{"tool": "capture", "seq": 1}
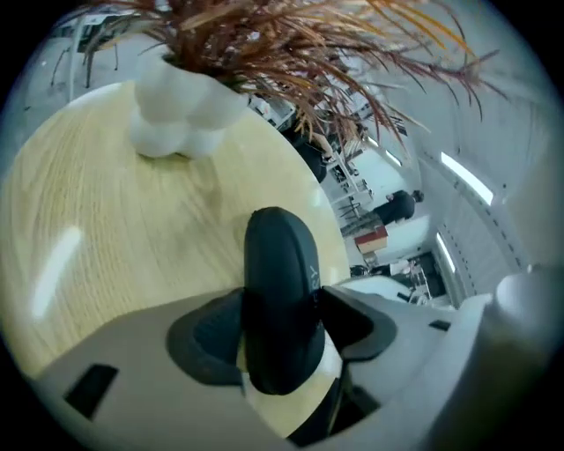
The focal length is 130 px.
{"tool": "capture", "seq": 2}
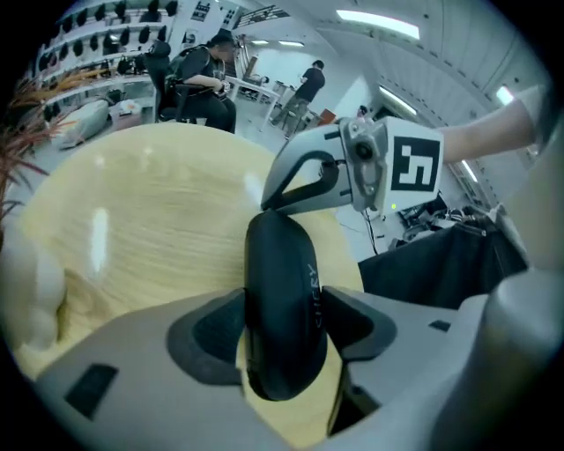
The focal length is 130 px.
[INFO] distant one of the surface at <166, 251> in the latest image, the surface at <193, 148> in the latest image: The surface at <193, 148> in the latest image
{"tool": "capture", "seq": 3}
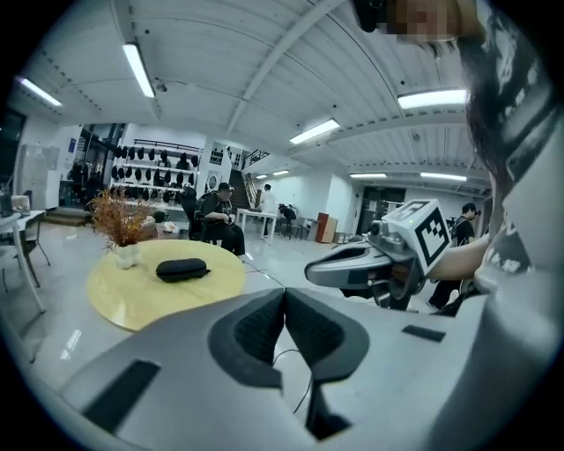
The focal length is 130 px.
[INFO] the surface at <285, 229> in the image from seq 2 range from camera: 5 inches
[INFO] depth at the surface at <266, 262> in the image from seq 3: 89 inches
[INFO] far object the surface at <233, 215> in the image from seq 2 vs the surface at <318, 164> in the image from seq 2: The surface at <318, 164> in the image from seq 2
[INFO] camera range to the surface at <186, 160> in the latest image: 92 inches
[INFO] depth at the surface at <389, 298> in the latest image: 6 inches
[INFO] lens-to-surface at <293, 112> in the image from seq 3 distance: 83 inches
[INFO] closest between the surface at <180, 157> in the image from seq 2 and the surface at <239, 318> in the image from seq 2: The surface at <239, 318> in the image from seq 2
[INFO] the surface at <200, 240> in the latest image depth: 66 inches
